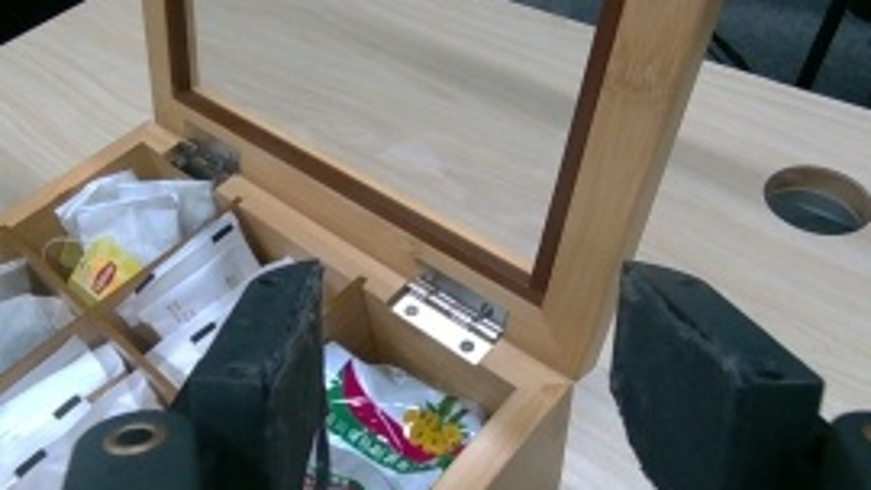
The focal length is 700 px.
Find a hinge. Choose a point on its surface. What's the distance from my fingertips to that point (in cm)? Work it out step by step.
Where the fingertips would meet: at (463, 307), depth ≈ 11.2 cm
Hinge: at (437, 304), depth ≈ 23.5 cm
Forward = object depth - fingertip depth = 23.5 - 11.2 = 12.3 cm
Right of the fingertips ≈ 0.1 cm
Down from the fingertips ≈ 0.6 cm
Distance = √(forward² + right² + down²) = √(12.3² + 0.1² + 0.6²) = 12.3 cm
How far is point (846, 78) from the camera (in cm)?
139.3
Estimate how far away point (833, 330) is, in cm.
29.8
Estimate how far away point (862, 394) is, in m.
0.277
